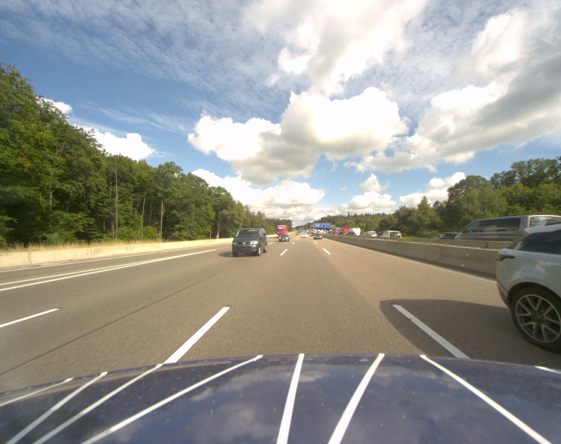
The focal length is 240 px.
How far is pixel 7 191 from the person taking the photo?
33.2m

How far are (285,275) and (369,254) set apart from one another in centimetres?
912

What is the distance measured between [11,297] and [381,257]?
15831 millimetres

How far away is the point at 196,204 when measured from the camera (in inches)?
3145

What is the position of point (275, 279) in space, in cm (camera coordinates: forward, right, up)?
(852, -15, -211)

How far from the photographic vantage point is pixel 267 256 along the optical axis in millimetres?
17264

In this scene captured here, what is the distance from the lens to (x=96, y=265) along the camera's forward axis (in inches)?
593

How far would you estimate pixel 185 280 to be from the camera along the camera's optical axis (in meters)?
9.14

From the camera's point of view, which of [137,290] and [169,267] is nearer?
[137,290]

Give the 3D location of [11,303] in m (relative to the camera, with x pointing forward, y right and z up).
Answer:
(6.78, -6.99, -2.17)

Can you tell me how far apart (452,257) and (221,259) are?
547 inches

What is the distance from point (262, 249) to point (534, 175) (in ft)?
319

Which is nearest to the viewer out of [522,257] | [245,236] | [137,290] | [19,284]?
[522,257]

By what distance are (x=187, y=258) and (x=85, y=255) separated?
6.79 metres

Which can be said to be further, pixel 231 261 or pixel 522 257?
pixel 231 261

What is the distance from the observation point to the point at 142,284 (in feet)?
28.8

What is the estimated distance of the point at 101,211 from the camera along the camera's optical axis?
234ft

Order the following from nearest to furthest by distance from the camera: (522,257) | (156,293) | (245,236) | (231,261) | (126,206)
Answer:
(522,257)
(156,293)
(231,261)
(245,236)
(126,206)

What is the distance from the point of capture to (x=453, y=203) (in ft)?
235

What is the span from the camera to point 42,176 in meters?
38.8

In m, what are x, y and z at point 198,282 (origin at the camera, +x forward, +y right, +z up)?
(8.58, -2.84, -2.17)

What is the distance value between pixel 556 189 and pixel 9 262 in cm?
7391

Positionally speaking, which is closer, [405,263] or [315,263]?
[405,263]
